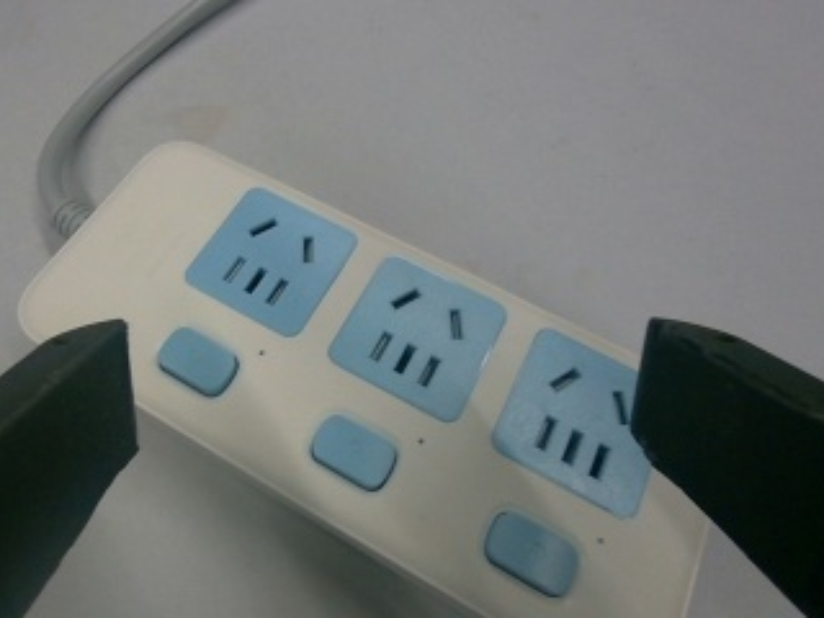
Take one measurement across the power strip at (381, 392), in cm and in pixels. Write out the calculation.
Actual size ≈ 16.2 cm
Opposite edges: (78, 233), (695, 558)
Size in the image = √((695 - 78)² + (558 - 233)²) = 697 px
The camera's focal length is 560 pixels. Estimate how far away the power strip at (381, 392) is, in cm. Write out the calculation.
Depth = focal length · actual size / size in the image = 560 · 16.2 / 697 = 13.0 cm
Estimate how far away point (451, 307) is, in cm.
13.8
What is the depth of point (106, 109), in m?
0.203
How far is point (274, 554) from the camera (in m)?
0.141
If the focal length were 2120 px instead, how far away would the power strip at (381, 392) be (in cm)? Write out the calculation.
Depth = focal length · actual size / size in the image = 2120 · 16.2 / 697 = 49.3 cm
